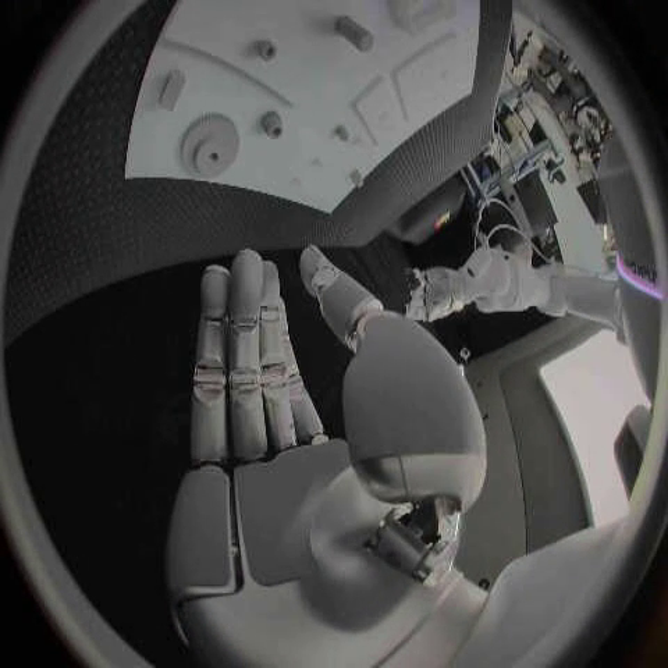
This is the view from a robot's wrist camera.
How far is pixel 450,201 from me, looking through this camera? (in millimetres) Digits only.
1154

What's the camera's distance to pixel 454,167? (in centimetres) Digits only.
47.9

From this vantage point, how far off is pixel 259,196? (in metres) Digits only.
0.250

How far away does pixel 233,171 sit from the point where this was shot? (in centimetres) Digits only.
17.9

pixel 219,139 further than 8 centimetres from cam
Yes

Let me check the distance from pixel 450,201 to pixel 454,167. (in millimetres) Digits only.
915

